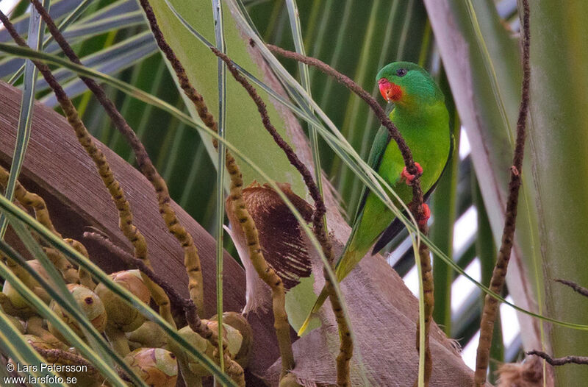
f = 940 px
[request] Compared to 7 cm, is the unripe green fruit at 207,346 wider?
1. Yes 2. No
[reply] 2
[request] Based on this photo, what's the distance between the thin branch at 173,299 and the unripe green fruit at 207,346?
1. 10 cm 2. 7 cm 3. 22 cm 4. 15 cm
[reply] 2
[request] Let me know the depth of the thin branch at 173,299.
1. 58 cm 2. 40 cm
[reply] 1
